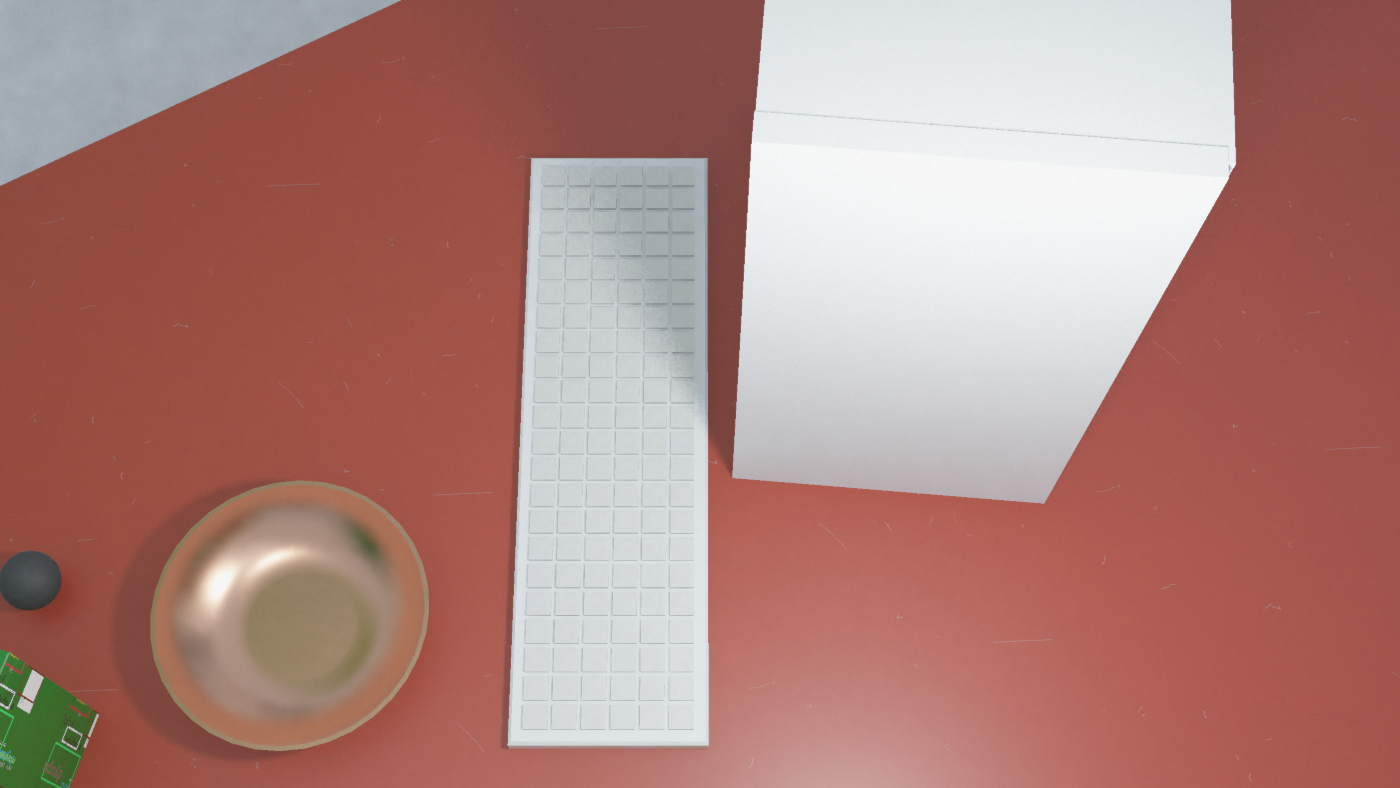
the point at x=174, y=662 camera depth: 116 centimetres
the bowl near x=289, y=615 depth estimate: 120 centimetres
viewer distance to the keyboard near x=613, y=459: 123 centimetres
the keyboard near x=613, y=459 to the bowl near x=289, y=615 straight line: 24 centimetres
straight-line distance the point at x=526, y=139 to the ball near x=30, y=580: 47 centimetres
